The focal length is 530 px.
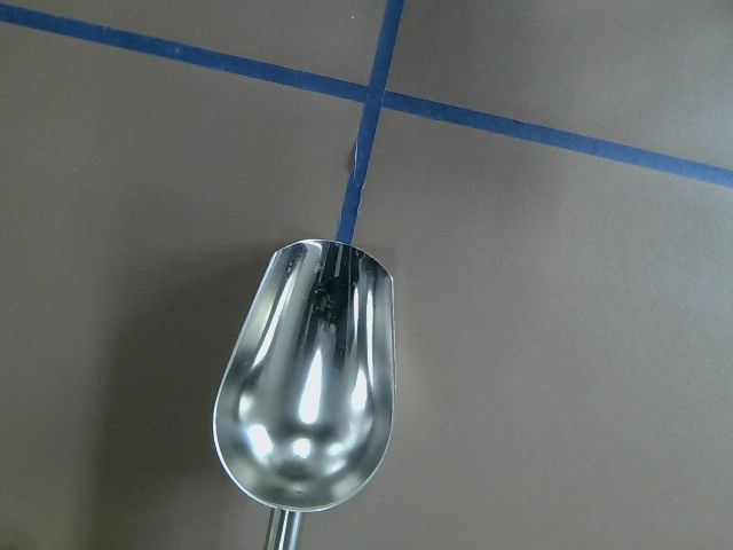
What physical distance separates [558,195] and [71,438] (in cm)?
33.7

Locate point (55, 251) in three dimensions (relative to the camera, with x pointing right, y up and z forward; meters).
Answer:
(-0.188, 0.013, 0.318)

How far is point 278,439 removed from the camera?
296 millimetres

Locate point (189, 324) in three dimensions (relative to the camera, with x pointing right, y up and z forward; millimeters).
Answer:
(-109, -32, 325)

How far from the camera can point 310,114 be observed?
1.043ft

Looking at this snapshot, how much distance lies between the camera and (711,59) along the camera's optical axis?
1.069 feet

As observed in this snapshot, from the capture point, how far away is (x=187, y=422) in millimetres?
329

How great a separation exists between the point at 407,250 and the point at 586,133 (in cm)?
13.2

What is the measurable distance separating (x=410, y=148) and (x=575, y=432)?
0.688 ft

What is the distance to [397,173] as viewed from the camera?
0.323 m

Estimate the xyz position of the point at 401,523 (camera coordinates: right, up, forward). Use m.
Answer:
(0.022, -0.161, 0.341)

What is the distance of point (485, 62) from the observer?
320mm

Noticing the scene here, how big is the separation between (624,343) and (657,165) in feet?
0.372

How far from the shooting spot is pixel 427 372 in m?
0.334

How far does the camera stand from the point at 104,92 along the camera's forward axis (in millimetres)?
312

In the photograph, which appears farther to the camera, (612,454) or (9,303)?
(612,454)

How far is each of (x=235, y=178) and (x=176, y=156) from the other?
0.037 meters

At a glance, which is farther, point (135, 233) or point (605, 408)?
point (605, 408)

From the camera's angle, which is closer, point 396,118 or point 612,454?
point 396,118

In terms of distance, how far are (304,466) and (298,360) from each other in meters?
0.059

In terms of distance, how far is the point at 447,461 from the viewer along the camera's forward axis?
33.9cm
